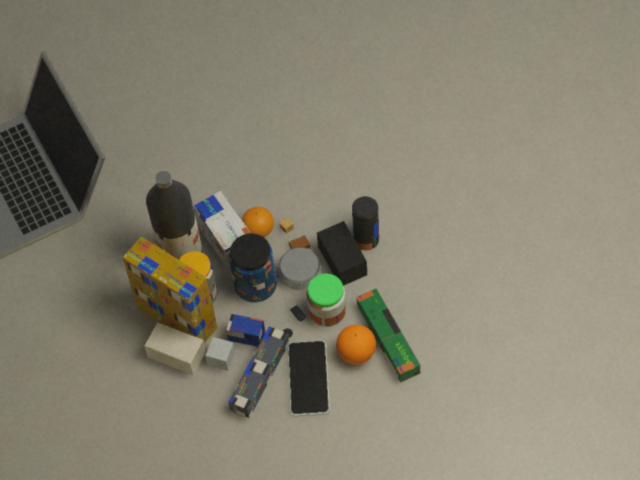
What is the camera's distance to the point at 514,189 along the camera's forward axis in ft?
11.579

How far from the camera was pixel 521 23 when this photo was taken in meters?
3.748

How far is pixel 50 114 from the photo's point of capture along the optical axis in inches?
140.07

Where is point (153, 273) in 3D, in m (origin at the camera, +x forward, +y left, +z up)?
(3.226, 0.318, -0.064)

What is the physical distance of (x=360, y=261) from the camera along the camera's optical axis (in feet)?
11.121

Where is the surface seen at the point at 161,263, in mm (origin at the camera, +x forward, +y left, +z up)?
(3237, 304, -45)

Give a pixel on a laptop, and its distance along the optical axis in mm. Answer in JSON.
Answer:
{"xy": [45, 164], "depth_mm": 3601}

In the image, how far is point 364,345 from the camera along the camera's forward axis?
3.287m

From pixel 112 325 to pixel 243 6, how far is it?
84.2cm

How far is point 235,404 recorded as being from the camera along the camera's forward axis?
326.4cm

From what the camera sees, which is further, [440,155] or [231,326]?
[440,155]

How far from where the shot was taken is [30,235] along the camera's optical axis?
11.528 ft

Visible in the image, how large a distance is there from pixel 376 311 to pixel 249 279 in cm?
26.0

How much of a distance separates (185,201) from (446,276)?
0.564m

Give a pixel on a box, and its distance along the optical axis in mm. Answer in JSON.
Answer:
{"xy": [259, 372], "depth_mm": 3296}

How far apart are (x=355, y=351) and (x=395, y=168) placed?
0.474 meters

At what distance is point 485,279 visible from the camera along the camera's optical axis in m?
3.424

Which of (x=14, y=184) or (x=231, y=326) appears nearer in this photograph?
(x=231, y=326)

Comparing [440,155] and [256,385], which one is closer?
[256,385]
